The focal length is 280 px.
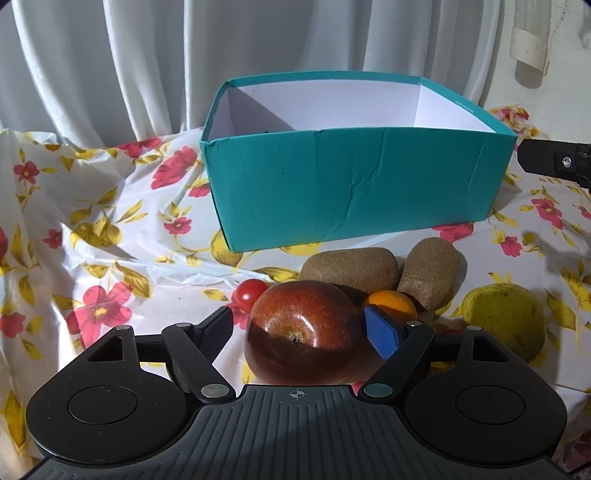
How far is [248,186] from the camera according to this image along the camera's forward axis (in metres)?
0.196

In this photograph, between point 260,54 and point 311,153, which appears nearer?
point 311,153

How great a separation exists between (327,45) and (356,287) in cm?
45.8

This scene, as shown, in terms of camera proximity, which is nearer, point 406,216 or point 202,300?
point 202,300

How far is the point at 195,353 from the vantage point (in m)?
0.076

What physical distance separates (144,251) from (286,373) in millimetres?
208

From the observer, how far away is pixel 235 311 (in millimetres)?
203

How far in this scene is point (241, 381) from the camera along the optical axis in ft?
0.540

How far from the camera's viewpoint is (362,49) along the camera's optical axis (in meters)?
0.433

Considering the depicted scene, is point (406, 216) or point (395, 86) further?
point (395, 86)

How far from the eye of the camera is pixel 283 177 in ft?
0.634

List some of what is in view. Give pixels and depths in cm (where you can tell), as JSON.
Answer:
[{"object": "red apple", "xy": [303, 332], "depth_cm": 12.1}, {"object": "yellow-green pear", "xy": [504, 321], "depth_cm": 13.2}, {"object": "cherry tomato", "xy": [251, 292]}, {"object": "teal box", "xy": [355, 185], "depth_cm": 20.7}, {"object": "flowered cloth", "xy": [92, 259], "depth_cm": 21.1}]

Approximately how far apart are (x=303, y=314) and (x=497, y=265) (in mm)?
221

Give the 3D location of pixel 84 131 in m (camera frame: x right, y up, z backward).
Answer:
(-0.371, 0.197, -0.348)

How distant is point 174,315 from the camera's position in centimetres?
20.1

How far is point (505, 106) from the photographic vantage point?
1.507 feet

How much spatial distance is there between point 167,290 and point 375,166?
7.76 inches

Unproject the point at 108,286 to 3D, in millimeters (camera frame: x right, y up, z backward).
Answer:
(-178, -40, -217)
